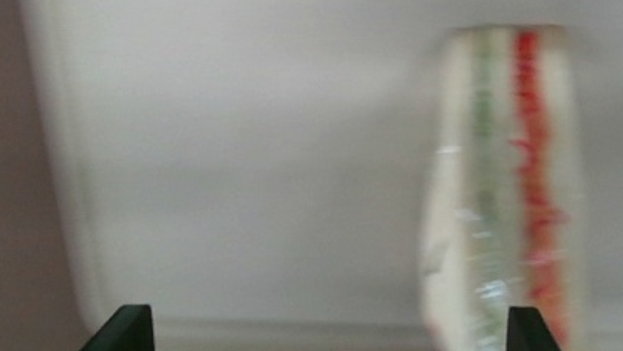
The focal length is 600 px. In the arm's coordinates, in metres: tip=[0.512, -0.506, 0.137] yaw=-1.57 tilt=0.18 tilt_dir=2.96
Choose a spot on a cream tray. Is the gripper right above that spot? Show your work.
Cream tray: pixel (237, 51)
Going straight down, the gripper lands at: (361, 138)
Gap right in the image ≈ -0.056 m
Gap up in the image ≈ 0.042 m
Image right, in the arm's axes = (cos(yaw), sin(yaw)) = (cos(-1.57), sin(-1.57)) = (0.001, -1.000)
Image up, in the arm's axes = (-sin(yaw), cos(yaw)) = (1.000, 0.001)
Move = gap right × image right + gap up × image up = -0.056 × (0.001, -1.000) + 0.042 × (1.000, 0.001) = (0.042, 0.056) m
Goal = tip + move = (0.512, -0.506) + (0.042, 0.056) = (0.554, -0.450) m
Length of the move = √(0.042² + 0.056²) = 0.070 m
Lined up (within 0.02 m)? 0.070 ≥ 0.02, so no
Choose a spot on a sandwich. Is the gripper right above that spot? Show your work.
Sandwich: pixel (507, 189)
Going straight down, the gripper lands at: (361, 138)
Gap right in the image ≈ 0.061 m
Gap up in the image ≈ -0.002 m
Image right, in the arm's axes = (cos(yaw), sin(yaw)) = (cos(-1.57), sin(-1.57)) = (0.001, -1.000)
Image up, in the arm's axes = (-sin(yaw), cos(yaw)) = (1.000, 0.001)
Move = gap right × image right + gap up × image up = 0.061 × (0.001, -1.000) + (-0.002) × (1.000, 0.001) = (-0.002, -0.061) m
Goal = tip + move = (0.512, -0.506) + (-0.002, -0.061) = (0.510, -0.567) m
Length of the move = √((-0.002)² + (-0.061)²) = 0.061 m
Lined up (within 0.02 m)? 0.061 ≥ 0.02, so no
